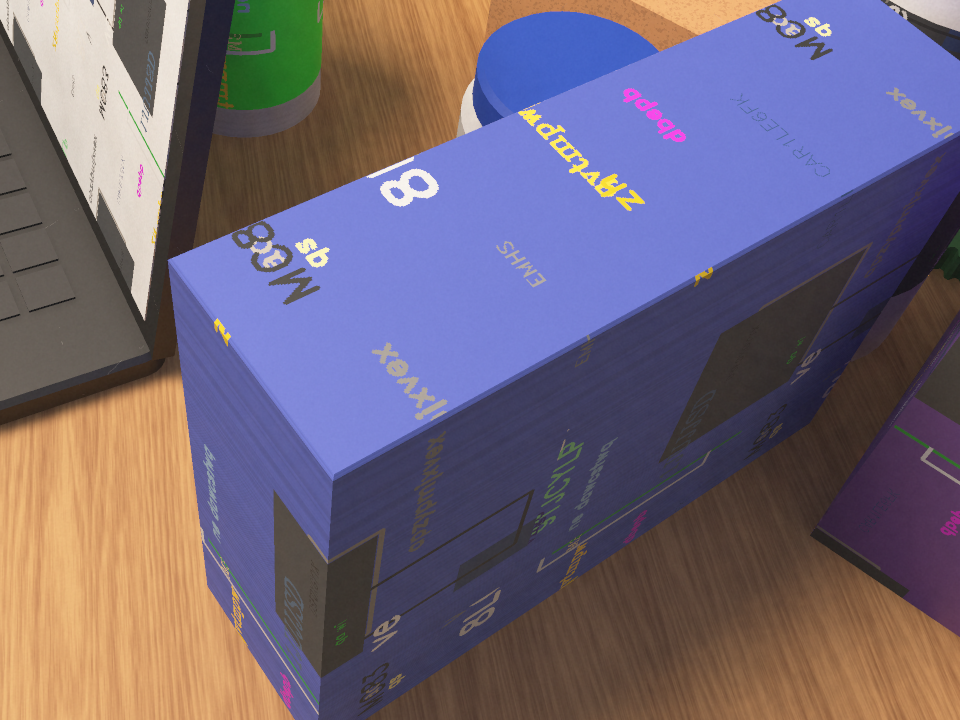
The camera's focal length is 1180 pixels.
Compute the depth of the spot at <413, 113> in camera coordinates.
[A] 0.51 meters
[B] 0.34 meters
[A]
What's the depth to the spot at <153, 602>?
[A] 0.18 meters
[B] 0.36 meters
[B]
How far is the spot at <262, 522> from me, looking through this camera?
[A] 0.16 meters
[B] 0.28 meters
[B]
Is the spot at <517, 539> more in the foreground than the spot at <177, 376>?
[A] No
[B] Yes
[B]
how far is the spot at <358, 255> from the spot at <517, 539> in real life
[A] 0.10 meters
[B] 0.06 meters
[A]
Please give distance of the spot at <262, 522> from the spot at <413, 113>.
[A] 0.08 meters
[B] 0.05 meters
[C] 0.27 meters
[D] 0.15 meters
[C]
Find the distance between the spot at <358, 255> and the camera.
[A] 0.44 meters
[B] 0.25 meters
[B]
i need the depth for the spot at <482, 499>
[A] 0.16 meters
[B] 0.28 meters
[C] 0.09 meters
[B]
